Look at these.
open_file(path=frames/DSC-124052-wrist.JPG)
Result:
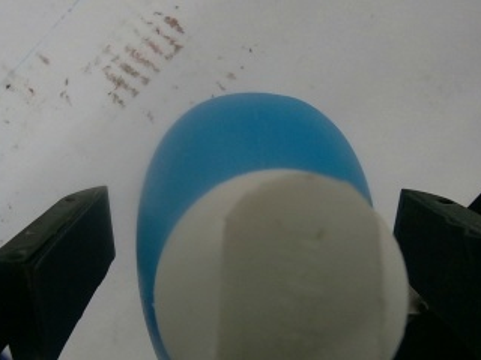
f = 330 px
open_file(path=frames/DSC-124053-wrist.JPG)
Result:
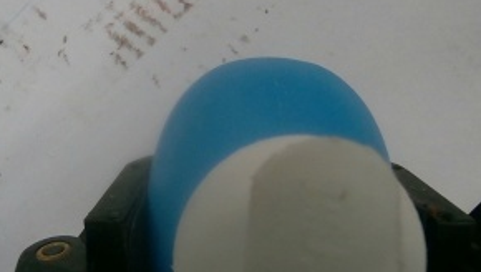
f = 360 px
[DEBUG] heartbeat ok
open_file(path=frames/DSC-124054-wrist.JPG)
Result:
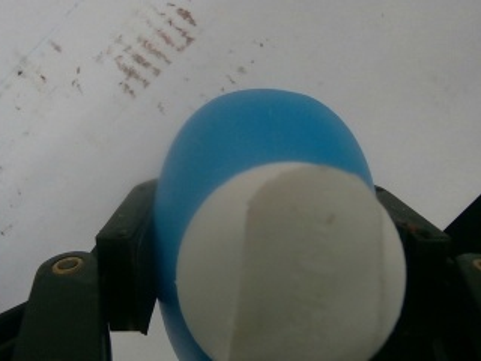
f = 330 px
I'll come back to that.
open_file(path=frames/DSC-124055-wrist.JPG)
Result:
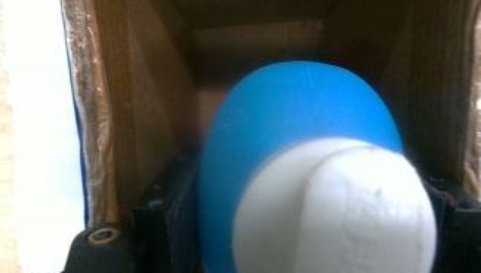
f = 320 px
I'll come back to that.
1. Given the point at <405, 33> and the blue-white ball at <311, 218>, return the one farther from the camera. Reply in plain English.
Comparing how far the point at <405, 33> and the blue-white ball at <311, 218> are from the camera, the farther is the point at <405, 33>.
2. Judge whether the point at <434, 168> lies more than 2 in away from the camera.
yes
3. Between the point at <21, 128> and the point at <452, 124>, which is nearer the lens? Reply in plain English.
Of the point at <452, 124> and the point at <21, 128>, the camera is closer to the point at <452, 124>.
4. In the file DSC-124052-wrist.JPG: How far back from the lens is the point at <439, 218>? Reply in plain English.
The distance from the camera to the point at <439, 218> is 3.2 in.
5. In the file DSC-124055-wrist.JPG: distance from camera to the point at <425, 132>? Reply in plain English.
The z-distance from the camera to the point at <425, 132> is 3.1 in.
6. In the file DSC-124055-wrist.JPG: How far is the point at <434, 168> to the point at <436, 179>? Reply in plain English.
Straight-line distance, the point at <434, 168> to the point at <436, 179>: 0.2 in.
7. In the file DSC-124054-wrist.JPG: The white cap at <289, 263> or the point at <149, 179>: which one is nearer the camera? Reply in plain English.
Of the white cap at <289, 263> and the point at <149, 179>, the shallower in depth is the white cap at <289, 263>.
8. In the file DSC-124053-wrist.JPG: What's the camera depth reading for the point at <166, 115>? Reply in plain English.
From the look of it, the point at <166, 115> is 9.2 in from the camera.
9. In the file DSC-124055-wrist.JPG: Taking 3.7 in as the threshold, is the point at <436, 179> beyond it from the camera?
no
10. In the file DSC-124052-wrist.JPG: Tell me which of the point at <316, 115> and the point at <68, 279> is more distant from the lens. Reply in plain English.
Of the point at <316, 115> and the point at <68, 279>, the one with the larger depth is the point at <316, 115>.
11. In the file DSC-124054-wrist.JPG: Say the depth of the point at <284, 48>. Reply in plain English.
Looking through the camera, the point at <284, 48> is about 9.2 in away.
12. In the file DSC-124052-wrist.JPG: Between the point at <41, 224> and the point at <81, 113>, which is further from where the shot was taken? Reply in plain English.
Of the point at <81, 113> and the point at <41, 224>, the more remote from the camera is the point at <81, 113>.
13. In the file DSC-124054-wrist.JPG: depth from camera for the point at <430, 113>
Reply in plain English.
The camera depth at the point at <430, 113> is 9.5 in.
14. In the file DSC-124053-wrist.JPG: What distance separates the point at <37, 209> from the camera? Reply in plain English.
The camera depth at the point at <37, 209> is 8.9 in.
